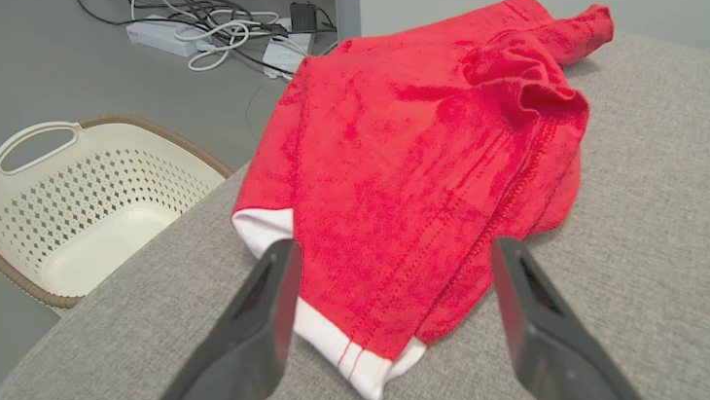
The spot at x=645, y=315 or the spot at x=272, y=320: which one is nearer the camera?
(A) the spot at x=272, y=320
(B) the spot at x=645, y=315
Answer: A
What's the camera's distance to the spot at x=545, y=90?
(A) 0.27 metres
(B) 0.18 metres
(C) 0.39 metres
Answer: B
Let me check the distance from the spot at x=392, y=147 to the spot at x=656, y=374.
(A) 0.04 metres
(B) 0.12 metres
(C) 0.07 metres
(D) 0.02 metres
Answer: B
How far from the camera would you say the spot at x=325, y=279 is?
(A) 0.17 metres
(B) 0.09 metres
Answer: A
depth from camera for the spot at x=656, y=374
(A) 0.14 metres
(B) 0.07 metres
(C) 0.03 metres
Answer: A
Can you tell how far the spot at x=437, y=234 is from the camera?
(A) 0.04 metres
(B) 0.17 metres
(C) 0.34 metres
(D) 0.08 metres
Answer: B
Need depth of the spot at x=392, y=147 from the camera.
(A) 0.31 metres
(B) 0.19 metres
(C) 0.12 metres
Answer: B
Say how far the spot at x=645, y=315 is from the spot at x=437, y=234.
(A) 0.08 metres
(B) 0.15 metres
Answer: A
